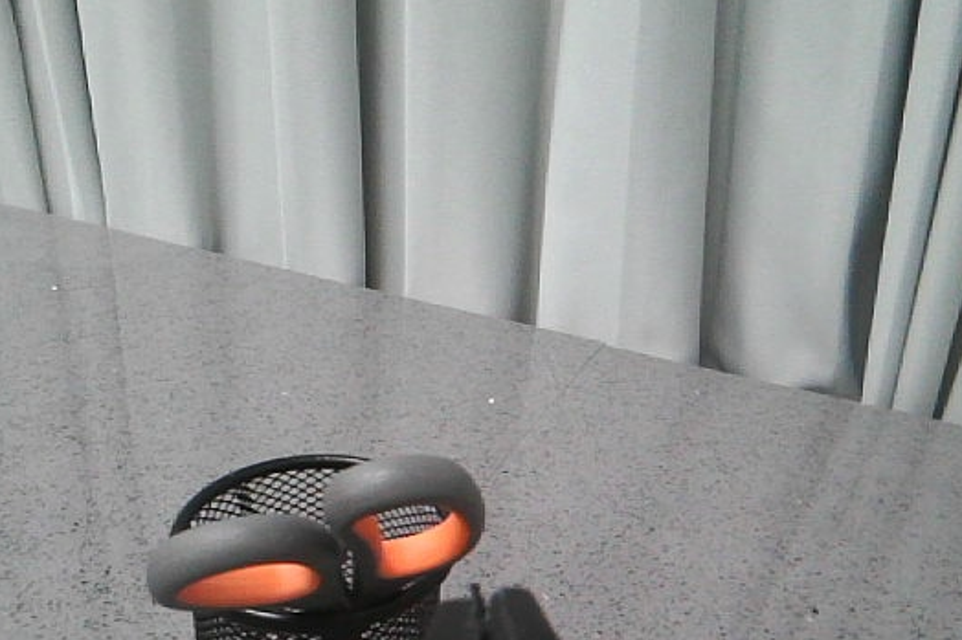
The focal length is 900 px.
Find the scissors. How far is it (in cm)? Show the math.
Position in the image: (417, 499)
Opposite edges: (174, 608), (477, 490)
Size in the image = √((477 − 174)² + (608 − 490)²) = 325 px
Physical size ≈ 7.3 cm
Depth = focal length × physical size / size in the image = 900 × 7.3 / 325 = 20.2 cm
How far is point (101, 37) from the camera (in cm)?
76.9
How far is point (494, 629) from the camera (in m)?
0.10
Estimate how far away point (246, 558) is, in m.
0.20
